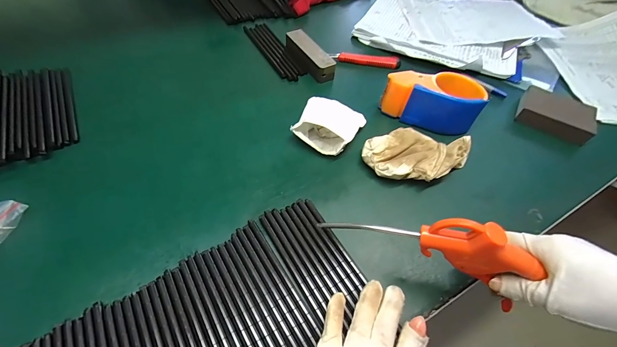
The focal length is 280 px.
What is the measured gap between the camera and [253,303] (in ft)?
0.873

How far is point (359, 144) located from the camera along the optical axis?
39.5 cm

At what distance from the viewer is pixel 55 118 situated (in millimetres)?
392

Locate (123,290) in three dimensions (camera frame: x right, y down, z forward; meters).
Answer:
(-0.177, 0.112, 0.270)

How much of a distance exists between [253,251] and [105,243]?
160 millimetres

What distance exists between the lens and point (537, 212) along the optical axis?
348mm

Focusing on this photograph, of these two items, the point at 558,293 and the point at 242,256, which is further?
the point at 242,256

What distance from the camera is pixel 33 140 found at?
0.363 metres

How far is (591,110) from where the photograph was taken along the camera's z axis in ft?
1.434

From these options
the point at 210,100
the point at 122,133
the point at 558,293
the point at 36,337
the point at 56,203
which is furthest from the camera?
the point at 210,100

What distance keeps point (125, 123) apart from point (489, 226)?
18.33 inches

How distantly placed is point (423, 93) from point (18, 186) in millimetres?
524

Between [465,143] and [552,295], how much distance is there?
20.8 centimetres

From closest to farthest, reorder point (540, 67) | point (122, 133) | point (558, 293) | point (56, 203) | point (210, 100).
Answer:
1. point (558, 293)
2. point (56, 203)
3. point (122, 133)
4. point (210, 100)
5. point (540, 67)

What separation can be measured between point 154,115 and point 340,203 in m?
0.312

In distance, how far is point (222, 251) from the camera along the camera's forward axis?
11.58 inches

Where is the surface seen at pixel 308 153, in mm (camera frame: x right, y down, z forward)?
(0, -27, 384)

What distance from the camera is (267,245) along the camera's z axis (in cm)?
30.1

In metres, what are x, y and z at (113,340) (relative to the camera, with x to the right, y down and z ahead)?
(-0.169, 0.145, 0.246)

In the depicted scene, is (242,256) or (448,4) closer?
(242,256)

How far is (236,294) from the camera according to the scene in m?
0.270

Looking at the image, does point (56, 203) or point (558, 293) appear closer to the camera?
point (558, 293)

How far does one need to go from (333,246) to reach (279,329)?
0.312 feet
